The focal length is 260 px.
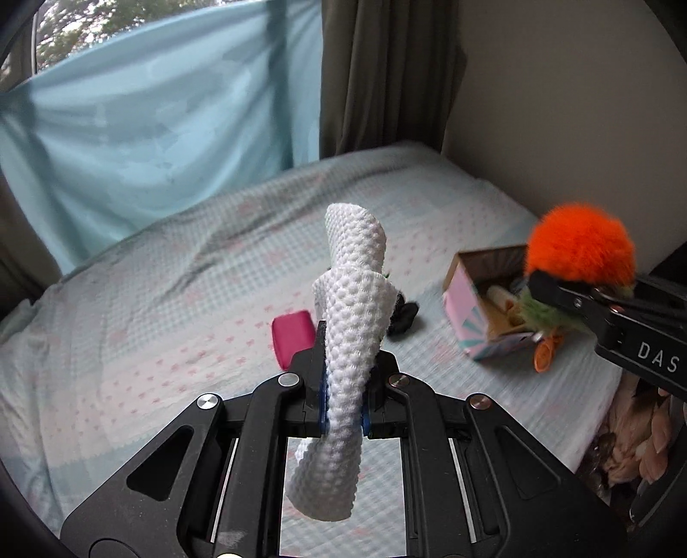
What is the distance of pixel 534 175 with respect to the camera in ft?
2.438

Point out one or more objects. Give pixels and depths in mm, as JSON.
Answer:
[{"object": "pink block", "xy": [292, 339], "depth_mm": 397}, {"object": "checked bedsheet", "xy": [171, 301], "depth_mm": 469}, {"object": "white waffle-textured cloth", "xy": [352, 309], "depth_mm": 83}]

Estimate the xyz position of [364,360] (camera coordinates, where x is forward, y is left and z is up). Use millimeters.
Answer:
(78, -6, -30)

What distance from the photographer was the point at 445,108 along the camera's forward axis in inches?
35.90

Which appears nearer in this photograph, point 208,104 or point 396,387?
point 396,387

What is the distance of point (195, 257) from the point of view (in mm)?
534

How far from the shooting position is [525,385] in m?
0.359

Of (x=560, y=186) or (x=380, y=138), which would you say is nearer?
(x=560, y=186)

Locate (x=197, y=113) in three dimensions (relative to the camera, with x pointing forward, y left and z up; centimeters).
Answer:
(67.5, 48.3, 49.6)

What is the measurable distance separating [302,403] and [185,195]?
0.995 meters

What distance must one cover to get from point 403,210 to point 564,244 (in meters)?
0.598

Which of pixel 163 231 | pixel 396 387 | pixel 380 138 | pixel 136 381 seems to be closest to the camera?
pixel 396 387

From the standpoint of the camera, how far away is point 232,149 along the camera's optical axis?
2.752 feet

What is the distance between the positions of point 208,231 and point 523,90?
109.1 cm

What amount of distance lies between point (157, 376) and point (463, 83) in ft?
4.337

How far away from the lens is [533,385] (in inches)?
14.00

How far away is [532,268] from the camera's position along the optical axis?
12.3 centimetres

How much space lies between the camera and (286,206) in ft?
2.137
